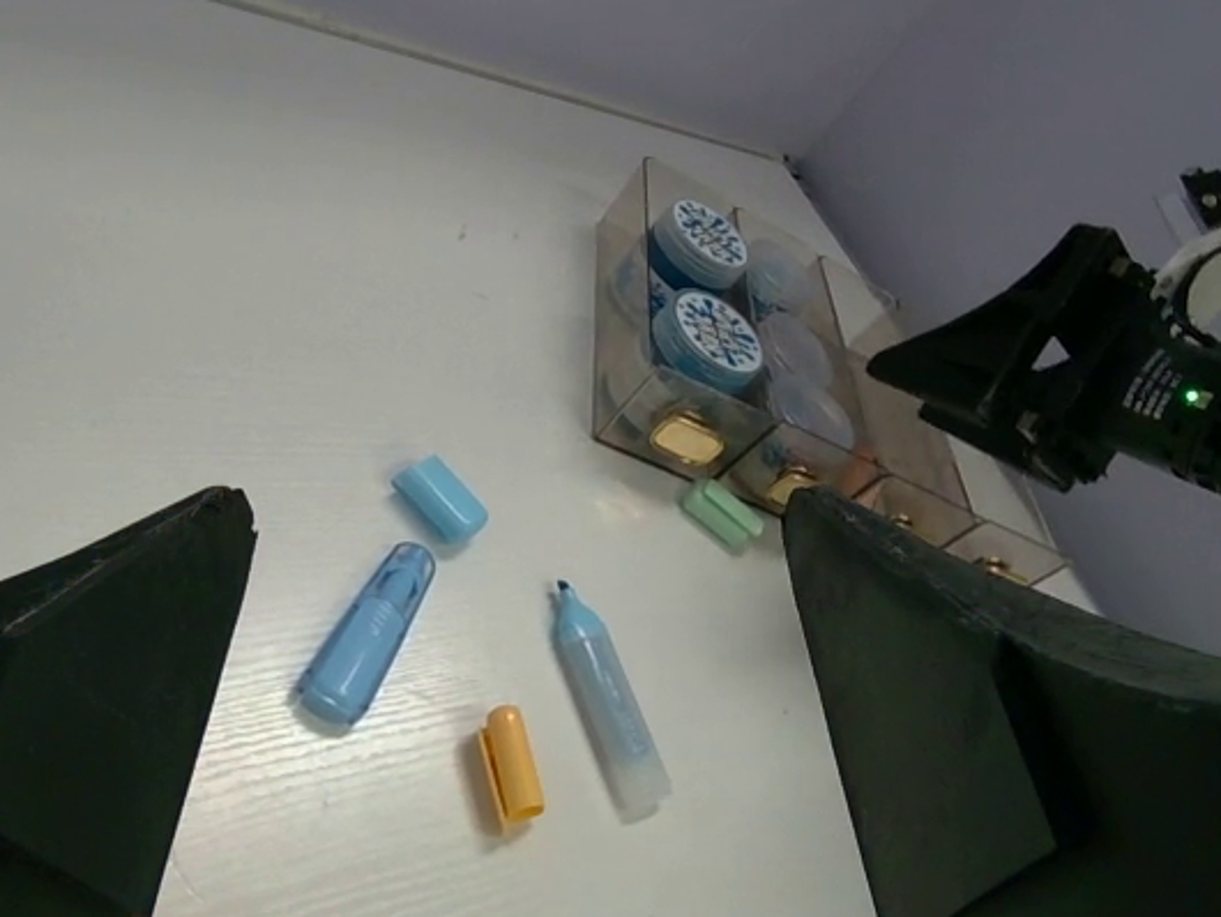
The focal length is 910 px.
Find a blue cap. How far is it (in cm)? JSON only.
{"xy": [443, 501], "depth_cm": 39.9}
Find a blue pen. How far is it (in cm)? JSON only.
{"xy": [623, 743], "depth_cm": 37.4}
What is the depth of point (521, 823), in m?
0.340
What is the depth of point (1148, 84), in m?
0.700
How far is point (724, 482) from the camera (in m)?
0.521
